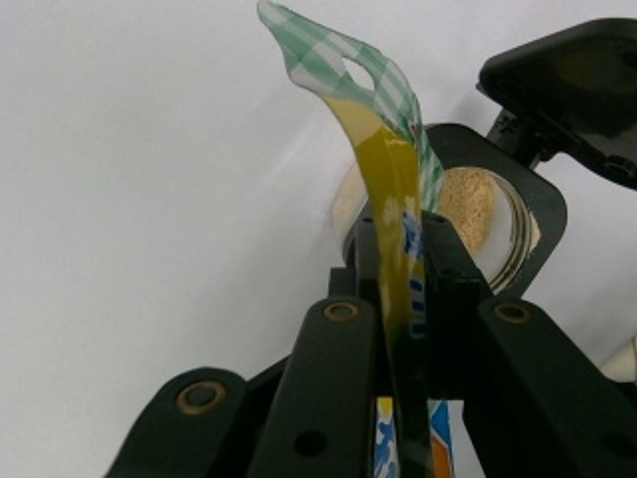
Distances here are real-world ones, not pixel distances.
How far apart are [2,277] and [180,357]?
0.326 ft

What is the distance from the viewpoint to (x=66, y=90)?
8.49 inches

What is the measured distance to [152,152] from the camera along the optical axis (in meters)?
0.226

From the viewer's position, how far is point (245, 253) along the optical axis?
245 millimetres

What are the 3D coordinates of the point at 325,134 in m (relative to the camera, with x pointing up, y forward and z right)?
(0.055, 0.229, 0.004)

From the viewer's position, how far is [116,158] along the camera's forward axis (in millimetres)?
226

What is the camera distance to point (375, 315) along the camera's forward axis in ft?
0.251

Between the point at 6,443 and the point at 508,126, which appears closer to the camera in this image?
the point at 508,126

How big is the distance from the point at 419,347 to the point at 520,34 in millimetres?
207

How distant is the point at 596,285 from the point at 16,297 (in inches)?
13.48

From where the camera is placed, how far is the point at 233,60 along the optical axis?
21.6 centimetres

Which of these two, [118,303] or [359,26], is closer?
[359,26]

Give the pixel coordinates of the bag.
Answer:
(393, 188)

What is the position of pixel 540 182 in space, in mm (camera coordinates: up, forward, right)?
(22, 157, 84)

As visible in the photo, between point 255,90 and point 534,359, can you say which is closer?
point 534,359

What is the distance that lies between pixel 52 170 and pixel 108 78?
0.177 feet

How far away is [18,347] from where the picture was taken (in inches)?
9.94

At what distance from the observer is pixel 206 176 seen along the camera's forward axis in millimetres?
231
